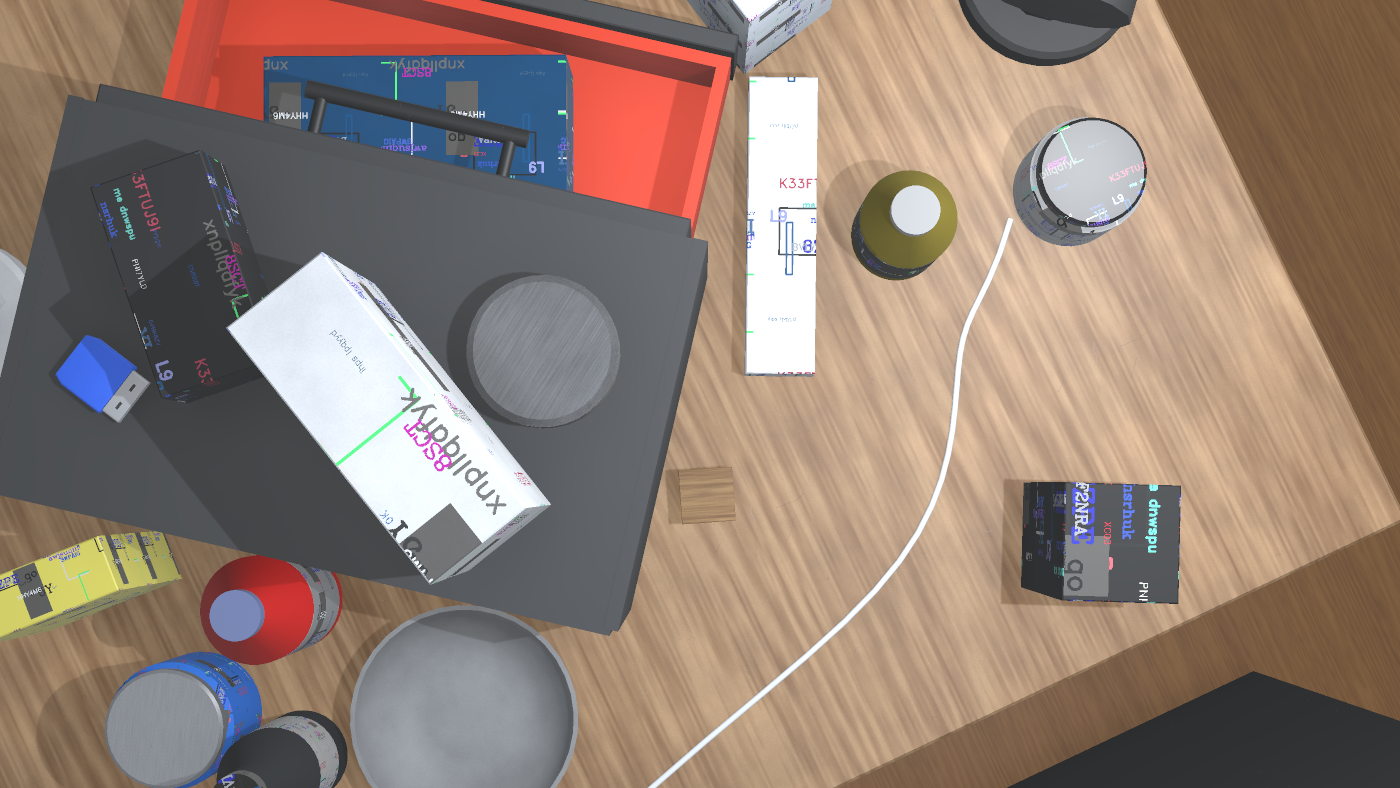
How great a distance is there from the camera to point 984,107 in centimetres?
164.6

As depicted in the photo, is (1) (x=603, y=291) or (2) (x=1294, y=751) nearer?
(1) (x=603, y=291)

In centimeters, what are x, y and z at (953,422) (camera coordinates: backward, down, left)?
(-163.4, 1.9, -16.9)

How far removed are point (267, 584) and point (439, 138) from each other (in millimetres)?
302

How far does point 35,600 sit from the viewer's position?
4.782 ft

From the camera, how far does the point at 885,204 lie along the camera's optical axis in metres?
1.515

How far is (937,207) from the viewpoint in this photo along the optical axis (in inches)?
58.66

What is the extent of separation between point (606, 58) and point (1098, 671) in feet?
3.654

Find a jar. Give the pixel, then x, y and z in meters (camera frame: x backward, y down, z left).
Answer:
[1080, 181], at (-1.533, -0.133, -0.238)

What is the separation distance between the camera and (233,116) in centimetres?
141.2

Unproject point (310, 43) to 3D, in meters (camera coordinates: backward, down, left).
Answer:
(-1.637, -0.234, 0.260)

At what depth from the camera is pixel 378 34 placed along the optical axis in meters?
1.637

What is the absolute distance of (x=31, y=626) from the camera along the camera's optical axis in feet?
4.844

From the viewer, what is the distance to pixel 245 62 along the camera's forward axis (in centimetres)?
163.7

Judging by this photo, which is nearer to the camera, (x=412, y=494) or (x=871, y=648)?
(x=412, y=494)

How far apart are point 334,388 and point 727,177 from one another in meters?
0.510

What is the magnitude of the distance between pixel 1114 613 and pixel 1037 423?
0.448 feet

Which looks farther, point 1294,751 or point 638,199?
point 1294,751
